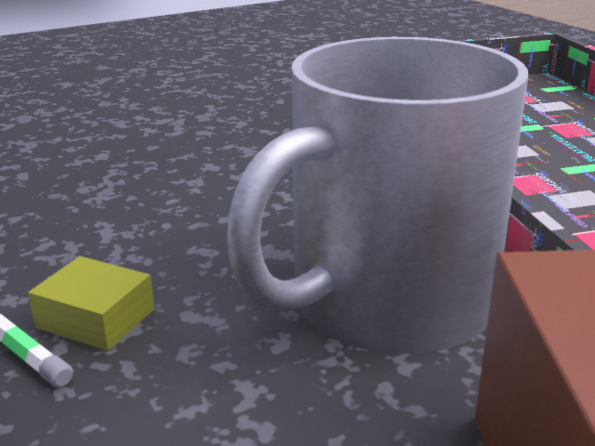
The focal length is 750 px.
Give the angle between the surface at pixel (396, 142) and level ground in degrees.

90

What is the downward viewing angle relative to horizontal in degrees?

28

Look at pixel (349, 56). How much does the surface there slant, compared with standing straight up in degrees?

0

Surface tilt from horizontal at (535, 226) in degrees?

90

